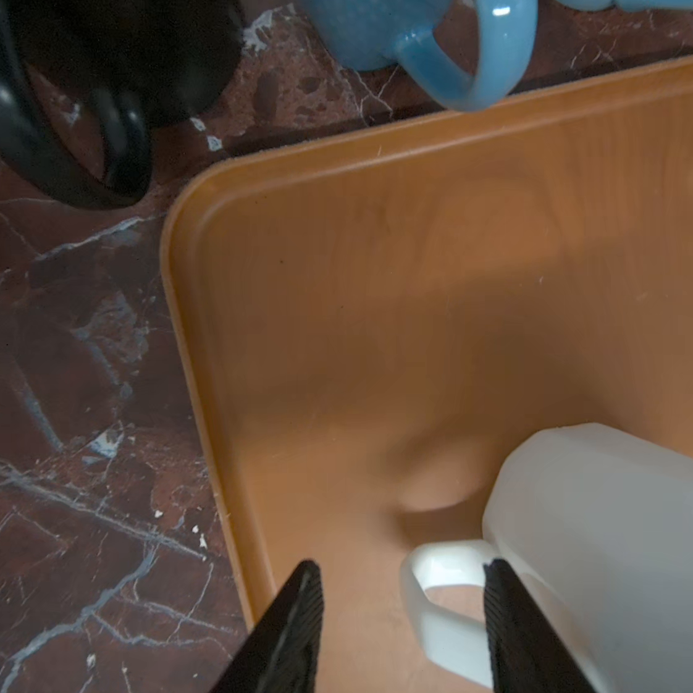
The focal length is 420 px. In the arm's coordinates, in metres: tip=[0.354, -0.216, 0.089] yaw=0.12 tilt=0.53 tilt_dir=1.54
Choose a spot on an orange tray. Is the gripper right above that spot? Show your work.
Orange tray: at (440, 283)
Where the gripper would land: (382, 492)
Gap right in the image ≈ 0.024 m
Gap up in the image ≈ 0.081 m
Image right, in the arm's axes = (cos(yaw), sin(yaw)) = (cos(0.12), sin(0.12)) = (0.993, 0.120)
Image up, in the arm's axes = (-sin(yaw), cos(yaw)) = (-0.120, 0.993)
Move = gap right · image right + gap up · image up = 0.024 · (0.993, 0.120) + 0.081 · (-0.120, 0.993) = (0.014, 0.083) m
Goal = tip + move = (0.354, -0.216) + (0.014, 0.083) = (0.368, -0.133) m
Length of the move = √(0.014² + 0.083²) = 0.084 m
Lined up (within 0.02 m)? 0.084 ≥ 0.02, so no
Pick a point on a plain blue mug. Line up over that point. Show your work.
Plain blue mug: at (375, 18)
Where the gripper would land: (382, 492)
Gap right in the image ≈ -0.005 m
Gap up in the image ≈ 0.154 m
Image right, in the arm's axes = (cos(yaw), sin(yaw)) = (cos(0.12), sin(0.12)) = (0.993, 0.120)
Image up, in the arm's axes = (-sin(yaw), cos(yaw)) = (-0.120, 0.993)
Move = gap right · image right + gap up · image up = -0.005 · (0.993, 0.120) + 0.154 · (-0.120, 0.993) = (-0.023, 0.152) m
Goal = tip + move = (0.354, -0.216) + (-0.023, 0.152) = (0.331, -0.064) m
Length of the move = √((-0.023)² + 0.152²) = 0.154 m
Lined up before moving (within 0.02 m)? 0.154 ≥ 0.02, so no
